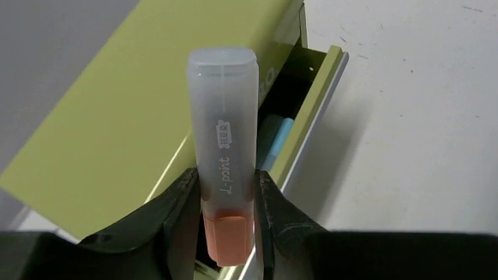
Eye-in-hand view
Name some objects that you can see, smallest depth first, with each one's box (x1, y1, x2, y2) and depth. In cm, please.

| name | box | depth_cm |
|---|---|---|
| light blue object | [261, 118, 294, 171] | 33.6 |
| light blue object | [256, 114, 284, 170] | 35.0 |

